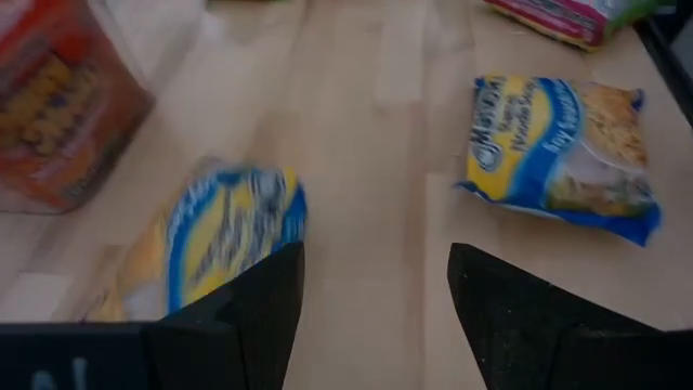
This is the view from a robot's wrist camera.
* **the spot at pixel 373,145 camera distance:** 28.9 centimetres
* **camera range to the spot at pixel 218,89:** 34.3 centimetres
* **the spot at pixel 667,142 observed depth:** 27.2 centimetres
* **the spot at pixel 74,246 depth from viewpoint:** 25.3 centimetres
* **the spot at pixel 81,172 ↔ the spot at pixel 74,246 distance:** 5.9 centimetres
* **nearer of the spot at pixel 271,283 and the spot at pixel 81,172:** The spot at pixel 271,283
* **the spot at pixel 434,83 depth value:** 32.7 centimetres
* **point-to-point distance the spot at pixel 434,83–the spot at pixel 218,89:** 20.9 centimetres
